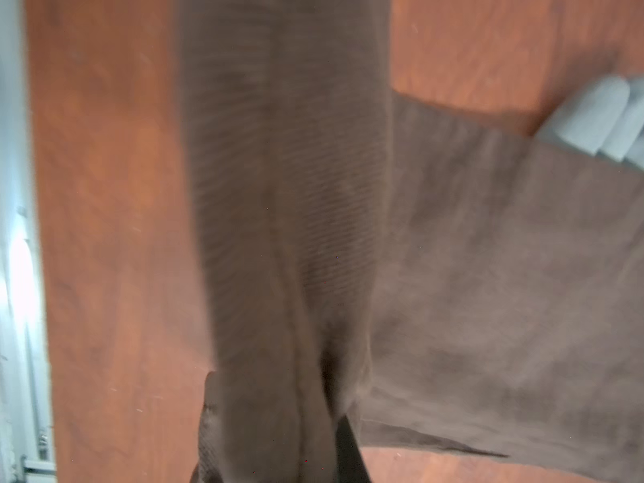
Compute the norm of the vector from point (277, 450) to point (2, 413). Measure in centimetres. -> 34.1 centimetres
Point (152, 69) — depth? Measure in centimetres. -> 14.3 centimetres
depth check: point (130, 34) vs point (277, 450), which is farther -> point (130, 34)
At what distance from the camera does point (30, 20) appear? Measure in centimetres. -> 13.3 centimetres
which is nearer, point (2, 413) or point (95, 172) -> point (95, 172)
Could you estimate how far point (64, 440) is from the camera? Measure in centimetres. -> 21.2 centimetres
distance from point (152, 69) to point (95, 172)? Measure in centimetres. -> 6.5 centimetres
